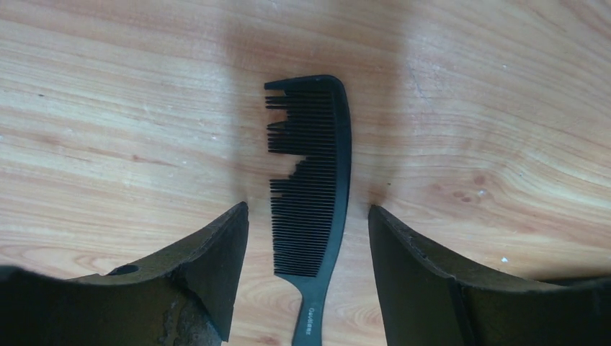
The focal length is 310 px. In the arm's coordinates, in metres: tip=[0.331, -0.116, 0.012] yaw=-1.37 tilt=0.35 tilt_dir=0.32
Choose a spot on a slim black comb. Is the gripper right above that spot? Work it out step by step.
Slim black comb: pixel (313, 135)
Going straight down, the gripper lands at: (308, 210)
Offset right in the image ≈ 0.002 m
Offset up in the image ≈ 0.040 m
Image right, in the arm's axes = (cos(yaw), sin(yaw)) = (cos(-1.37), sin(-1.37)) = (0.199, -0.980)
Image up, in the arm's axes = (-sin(yaw), cos(yaw)) = (0.980, 0.199)
Move = offset right × image right + offset up × image up = 0.002 × (0.199, -0.980) + 0.040 × (0.980, 0.199) = (0.040, 0.006) m
New position = tip + move = (0.331, -0.116) + (0.040, 0.006) = (0.371, -0.110) m
Length of the move = √(0.040² + 0.006²) = 0.040 m
Lined up (within 0.02 m)? 0.040 ≥ 0.02, so no
